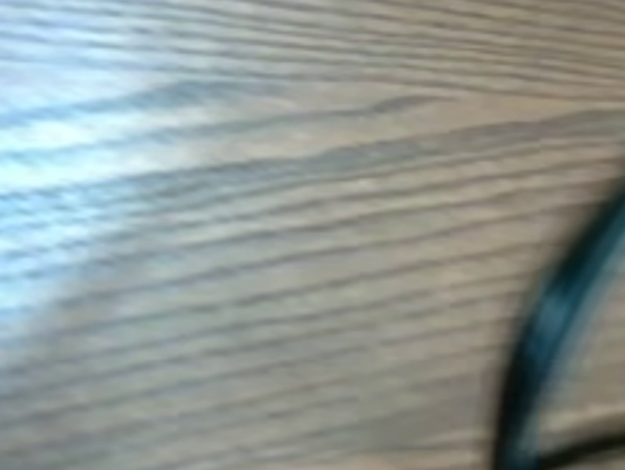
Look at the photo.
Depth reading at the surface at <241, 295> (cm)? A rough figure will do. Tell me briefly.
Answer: Maybe 30 cm.
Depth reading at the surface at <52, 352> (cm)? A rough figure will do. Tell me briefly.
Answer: Maybe 28 cm.
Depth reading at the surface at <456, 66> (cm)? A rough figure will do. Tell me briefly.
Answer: Maybe 34 cm.
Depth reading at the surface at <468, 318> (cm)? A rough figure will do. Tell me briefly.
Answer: Maybe 33 cm.
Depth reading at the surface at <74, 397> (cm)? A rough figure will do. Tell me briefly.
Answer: Maybe 28 cm.
